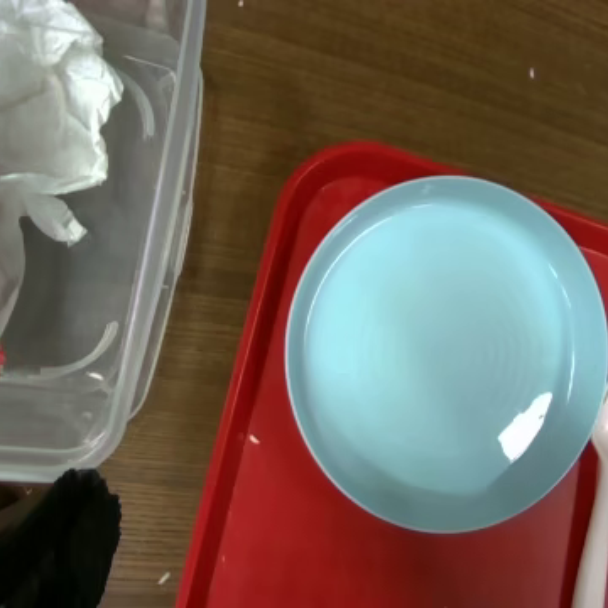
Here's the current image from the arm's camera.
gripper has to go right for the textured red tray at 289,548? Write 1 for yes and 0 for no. 0
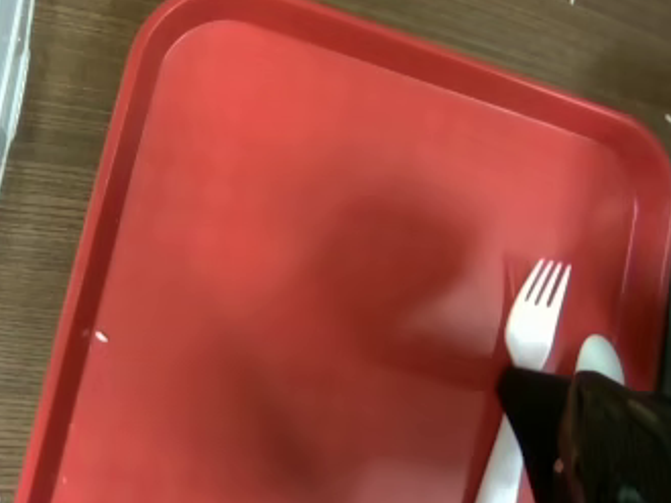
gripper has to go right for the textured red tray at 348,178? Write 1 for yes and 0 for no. 1
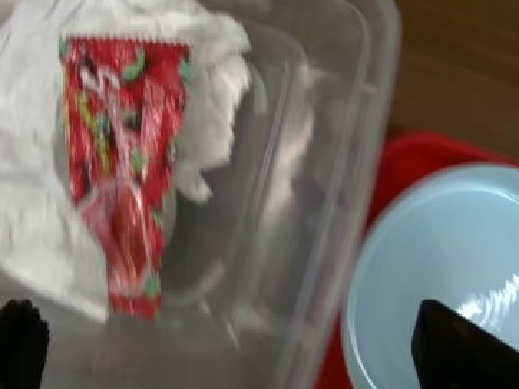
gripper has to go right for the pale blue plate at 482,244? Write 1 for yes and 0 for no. 1
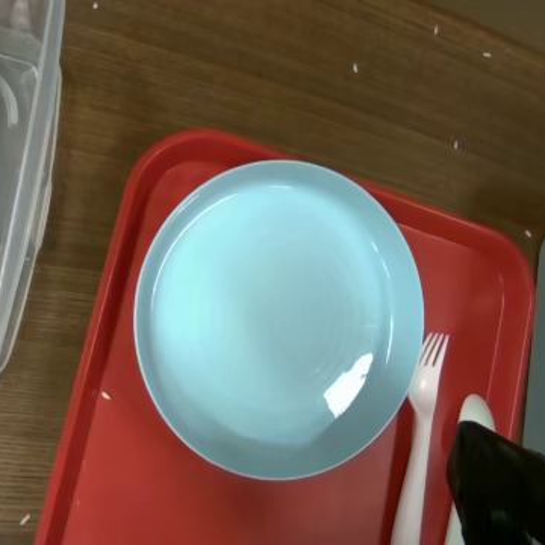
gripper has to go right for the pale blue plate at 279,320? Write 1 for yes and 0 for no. 1
